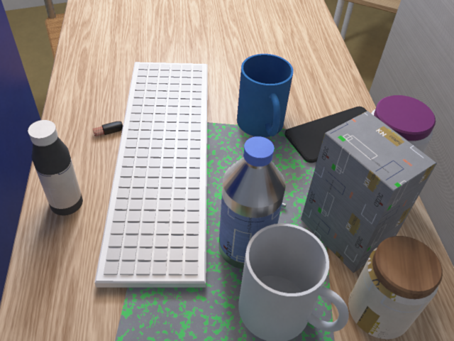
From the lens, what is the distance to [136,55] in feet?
2.88

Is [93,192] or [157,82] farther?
[157,82]

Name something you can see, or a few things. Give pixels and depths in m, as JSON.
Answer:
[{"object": "plug", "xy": [108, 128], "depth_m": 0.725}, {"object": "bottle", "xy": [54, 168], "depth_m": 0.562}]

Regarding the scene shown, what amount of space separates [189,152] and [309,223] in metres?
0.20

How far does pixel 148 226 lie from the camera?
600mm

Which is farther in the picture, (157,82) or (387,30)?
(387,30)

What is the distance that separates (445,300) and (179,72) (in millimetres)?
539

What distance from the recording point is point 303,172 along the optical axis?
27.49 inches

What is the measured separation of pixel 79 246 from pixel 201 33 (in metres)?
0.52

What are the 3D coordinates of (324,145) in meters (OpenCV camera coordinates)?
(0.110, -0.028, 0.528)

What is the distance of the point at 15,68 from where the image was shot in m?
1.22

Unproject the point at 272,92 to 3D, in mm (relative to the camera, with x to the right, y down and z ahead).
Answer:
(65, -112, 678)

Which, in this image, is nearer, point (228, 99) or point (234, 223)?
point (234, 223)

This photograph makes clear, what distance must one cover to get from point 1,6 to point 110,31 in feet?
1.31

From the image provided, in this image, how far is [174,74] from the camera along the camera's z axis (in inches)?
31.96

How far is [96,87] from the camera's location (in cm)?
81.0

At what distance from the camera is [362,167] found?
1.610 ft

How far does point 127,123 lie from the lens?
730 millimetres
